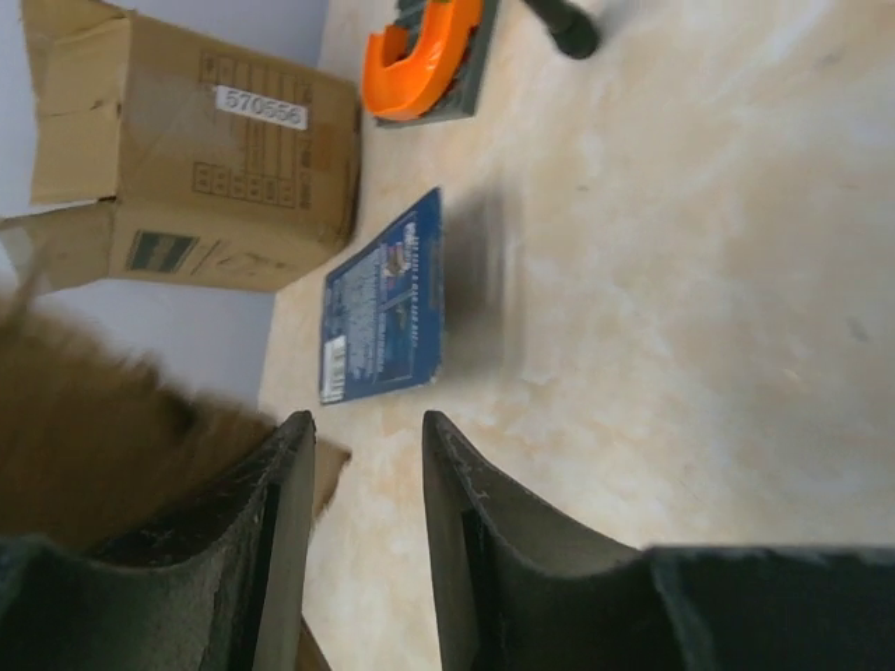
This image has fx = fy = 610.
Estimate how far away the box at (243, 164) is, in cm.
44.6
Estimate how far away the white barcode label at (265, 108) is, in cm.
46.1
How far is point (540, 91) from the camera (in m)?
0.304
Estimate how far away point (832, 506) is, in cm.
16.6
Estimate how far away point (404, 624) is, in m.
0.363
